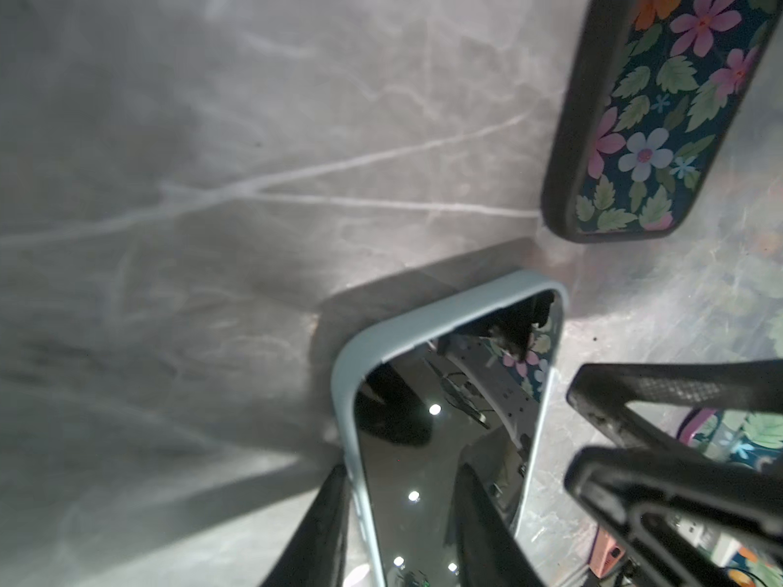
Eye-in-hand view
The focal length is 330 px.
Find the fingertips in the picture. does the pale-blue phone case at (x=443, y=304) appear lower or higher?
higher
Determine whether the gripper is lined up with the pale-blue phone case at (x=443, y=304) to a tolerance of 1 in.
nope
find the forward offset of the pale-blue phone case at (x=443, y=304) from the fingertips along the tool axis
1.6 cm
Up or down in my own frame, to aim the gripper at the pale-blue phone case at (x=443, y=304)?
up
